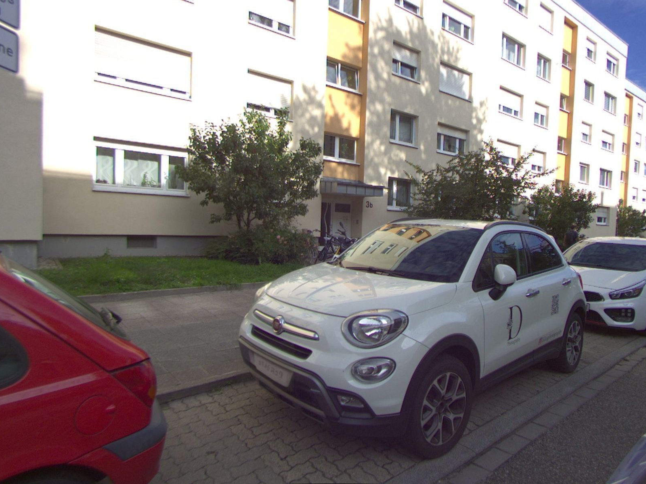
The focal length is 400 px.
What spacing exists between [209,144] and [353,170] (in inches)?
296

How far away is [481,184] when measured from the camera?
14476 mm

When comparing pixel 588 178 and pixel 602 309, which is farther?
pixel 588 178

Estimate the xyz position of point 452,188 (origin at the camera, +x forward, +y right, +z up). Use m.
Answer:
(15.23, 4.98, 1.99)

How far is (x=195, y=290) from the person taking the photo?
293 inches

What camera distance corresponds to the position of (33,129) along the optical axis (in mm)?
7867

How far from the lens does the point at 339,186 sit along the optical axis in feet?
45.9

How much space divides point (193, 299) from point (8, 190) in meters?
4.30

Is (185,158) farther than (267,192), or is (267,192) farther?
(185,158)

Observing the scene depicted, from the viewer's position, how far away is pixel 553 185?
24.8m

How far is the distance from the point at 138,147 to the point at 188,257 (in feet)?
11.1

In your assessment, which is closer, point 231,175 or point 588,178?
point 231,175

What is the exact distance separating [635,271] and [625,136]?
41097mm

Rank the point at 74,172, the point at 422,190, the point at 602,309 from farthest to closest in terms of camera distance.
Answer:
the point at 422,190, the point at 74,172, the point at 602,309

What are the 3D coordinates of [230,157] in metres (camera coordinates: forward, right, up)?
(10.41, -2.39, 2.09)

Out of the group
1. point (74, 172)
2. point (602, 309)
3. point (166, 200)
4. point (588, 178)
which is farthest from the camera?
point (588, 178)

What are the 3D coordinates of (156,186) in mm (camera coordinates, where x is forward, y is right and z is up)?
(12109, -4957, 1594)

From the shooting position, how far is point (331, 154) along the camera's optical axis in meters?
18.0

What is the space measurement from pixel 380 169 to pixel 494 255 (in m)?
13.6

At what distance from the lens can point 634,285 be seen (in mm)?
5887

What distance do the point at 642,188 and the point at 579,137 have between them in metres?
21.9

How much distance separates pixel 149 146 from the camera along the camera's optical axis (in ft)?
38.1

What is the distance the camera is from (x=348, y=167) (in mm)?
15906
